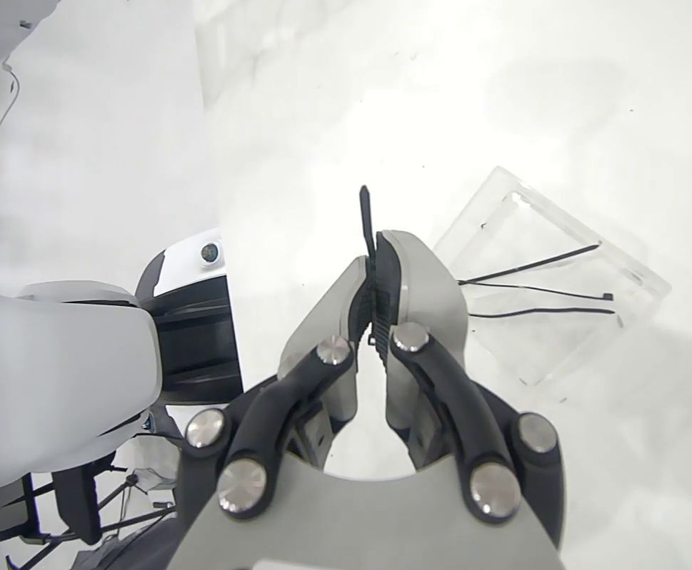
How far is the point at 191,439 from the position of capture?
0.249 feet

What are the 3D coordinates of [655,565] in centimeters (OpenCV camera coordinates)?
(15.7, 14.4, 16.1)

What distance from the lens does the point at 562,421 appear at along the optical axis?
7.25 inches

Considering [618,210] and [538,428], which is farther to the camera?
[618,210]

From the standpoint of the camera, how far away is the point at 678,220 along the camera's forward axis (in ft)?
0.486

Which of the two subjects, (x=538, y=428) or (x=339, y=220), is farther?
(x=339, y=220)

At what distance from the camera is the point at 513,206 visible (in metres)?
0.191

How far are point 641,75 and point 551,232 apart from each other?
0.296ft

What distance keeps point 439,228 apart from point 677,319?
0.129m

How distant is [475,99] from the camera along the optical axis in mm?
200

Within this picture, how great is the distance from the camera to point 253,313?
0.327 m

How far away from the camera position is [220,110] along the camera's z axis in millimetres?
347

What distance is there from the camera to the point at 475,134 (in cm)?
20.1

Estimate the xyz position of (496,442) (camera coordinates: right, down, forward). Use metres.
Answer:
(0.030, 0.030, 0.066)

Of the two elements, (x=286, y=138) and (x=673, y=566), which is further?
(x=286, y=138)

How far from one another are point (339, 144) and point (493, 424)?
23.9 cm

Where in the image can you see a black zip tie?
(365, 211)

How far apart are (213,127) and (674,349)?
0.410 metres

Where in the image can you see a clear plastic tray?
[640,282]
